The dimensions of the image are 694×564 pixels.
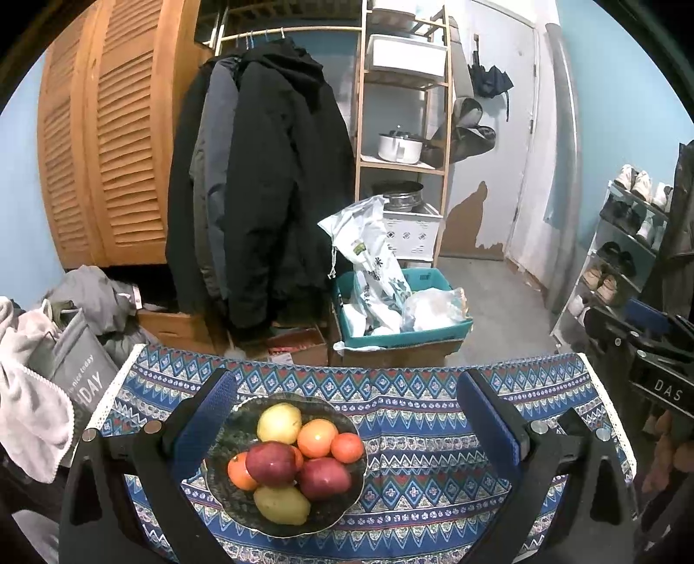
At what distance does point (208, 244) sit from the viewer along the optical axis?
1.934 feet

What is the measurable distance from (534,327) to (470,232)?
2.724ft

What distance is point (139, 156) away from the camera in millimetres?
505

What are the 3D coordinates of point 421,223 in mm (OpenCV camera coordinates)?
(247, -224, 815)

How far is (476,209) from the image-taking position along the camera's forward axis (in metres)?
1.632

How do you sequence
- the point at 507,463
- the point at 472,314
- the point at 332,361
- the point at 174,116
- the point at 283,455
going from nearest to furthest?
the point at 507,463 → the point at 283,455 → the point at 174,116 → the point at 332,361 → the point at 472,314

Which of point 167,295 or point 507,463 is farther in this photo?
point 167,295

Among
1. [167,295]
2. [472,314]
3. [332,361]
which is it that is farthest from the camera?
[472,314]

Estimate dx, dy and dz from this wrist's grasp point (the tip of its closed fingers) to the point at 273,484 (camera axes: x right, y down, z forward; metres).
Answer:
(-0.089, 0.206, 0.132)

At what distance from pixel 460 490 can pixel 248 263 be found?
62.8 cm

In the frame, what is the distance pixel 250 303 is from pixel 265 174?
1.045ft

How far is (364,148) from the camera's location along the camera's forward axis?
37.17 inches

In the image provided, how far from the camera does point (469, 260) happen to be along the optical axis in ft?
5.905

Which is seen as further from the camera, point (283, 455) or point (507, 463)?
point (283, 455)

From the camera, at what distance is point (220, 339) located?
941 mm

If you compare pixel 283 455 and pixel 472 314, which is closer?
pixel 283 455

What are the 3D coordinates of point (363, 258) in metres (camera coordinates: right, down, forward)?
(0.044, -0.081, 0.629)

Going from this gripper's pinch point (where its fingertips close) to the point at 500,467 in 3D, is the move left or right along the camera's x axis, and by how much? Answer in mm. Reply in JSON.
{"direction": "right", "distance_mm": 51}

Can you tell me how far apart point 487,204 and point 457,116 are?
3.587ft

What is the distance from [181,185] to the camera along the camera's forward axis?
0.531 meters

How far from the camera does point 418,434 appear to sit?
393mm

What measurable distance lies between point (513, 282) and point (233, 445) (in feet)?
6.084

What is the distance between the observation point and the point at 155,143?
0.492m

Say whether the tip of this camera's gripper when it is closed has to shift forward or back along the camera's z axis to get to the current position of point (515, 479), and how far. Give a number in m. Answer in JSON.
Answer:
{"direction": "back", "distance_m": 0.079}

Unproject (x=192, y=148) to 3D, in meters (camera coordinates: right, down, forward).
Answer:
(-0.372, -0.351, 0.501)

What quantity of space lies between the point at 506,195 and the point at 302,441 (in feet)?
6.411

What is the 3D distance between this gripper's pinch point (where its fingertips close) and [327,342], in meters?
0.758
